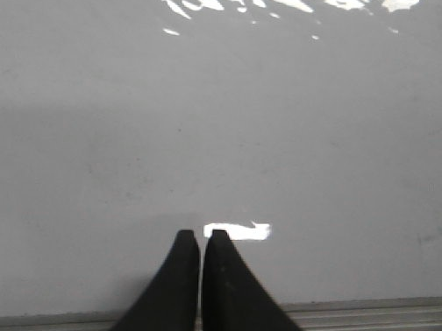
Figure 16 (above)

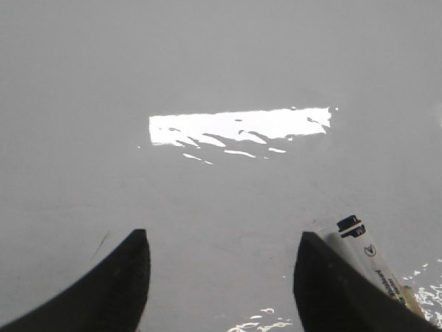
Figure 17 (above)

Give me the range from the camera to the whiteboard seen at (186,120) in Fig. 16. approximately 15.6 centimeters
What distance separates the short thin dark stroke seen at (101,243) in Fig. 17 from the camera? approximately 21.4 centimeters
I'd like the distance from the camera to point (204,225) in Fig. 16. approximately 15.5 centimeters
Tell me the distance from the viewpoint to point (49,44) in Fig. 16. approximately 15.1 centimeters
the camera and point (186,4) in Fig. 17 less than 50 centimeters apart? yes
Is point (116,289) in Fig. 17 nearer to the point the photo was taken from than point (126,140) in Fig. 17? yes
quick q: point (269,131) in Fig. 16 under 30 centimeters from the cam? yes
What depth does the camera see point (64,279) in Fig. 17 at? approximately 20.6 centimeters
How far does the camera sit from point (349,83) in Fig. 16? approximately 16.3 centimeters
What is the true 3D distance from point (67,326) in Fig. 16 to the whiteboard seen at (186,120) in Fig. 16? approximately 8.0 centimeters
